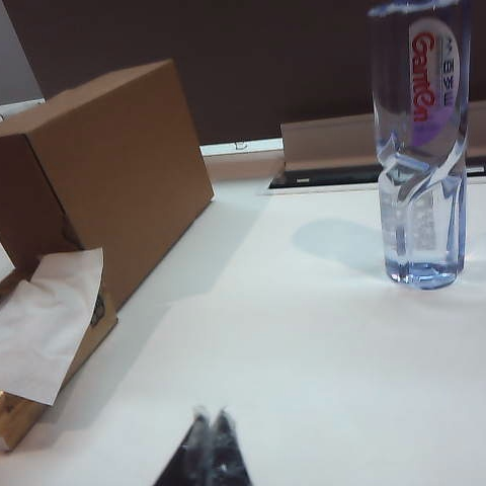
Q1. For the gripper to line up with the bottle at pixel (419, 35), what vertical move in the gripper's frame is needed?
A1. up 0.043 metres

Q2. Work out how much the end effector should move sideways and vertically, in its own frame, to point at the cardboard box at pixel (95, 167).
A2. left 0.138 metres and down 0.073 metres

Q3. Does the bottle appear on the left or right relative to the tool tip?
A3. right

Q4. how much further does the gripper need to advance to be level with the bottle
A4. 0.235 metres

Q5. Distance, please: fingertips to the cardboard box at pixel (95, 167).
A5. 0.346 metres

